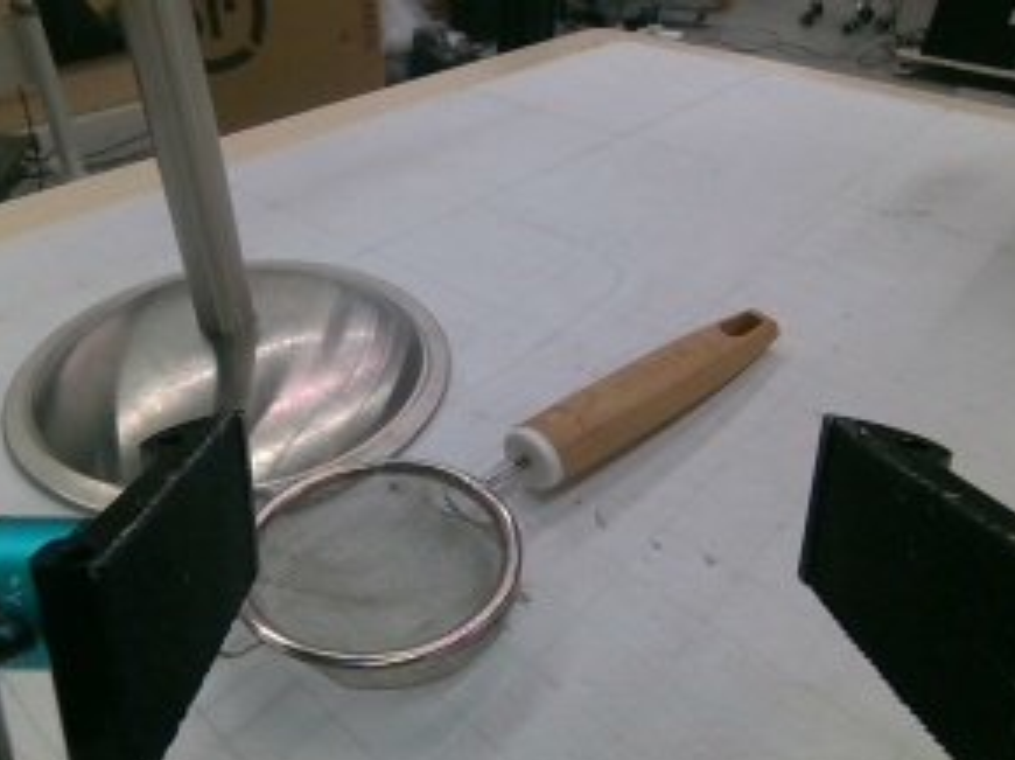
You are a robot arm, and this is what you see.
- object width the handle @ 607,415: 2 cm.
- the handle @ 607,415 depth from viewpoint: 22 cm.
